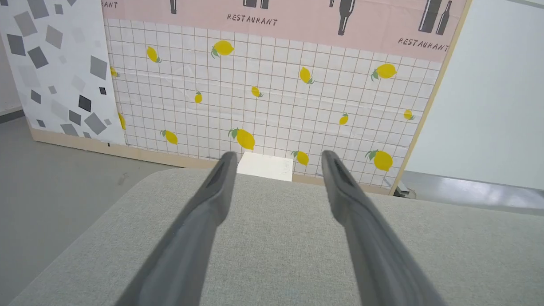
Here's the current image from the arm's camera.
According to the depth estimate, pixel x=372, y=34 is 718 mm from the camera.
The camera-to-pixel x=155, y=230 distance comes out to 307 mm.
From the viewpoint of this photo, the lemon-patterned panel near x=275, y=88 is 832 mm away.
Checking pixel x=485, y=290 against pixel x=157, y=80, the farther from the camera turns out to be pixel x=157, y=80.
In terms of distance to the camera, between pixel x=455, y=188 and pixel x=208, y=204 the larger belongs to pixel x=455, y=188.
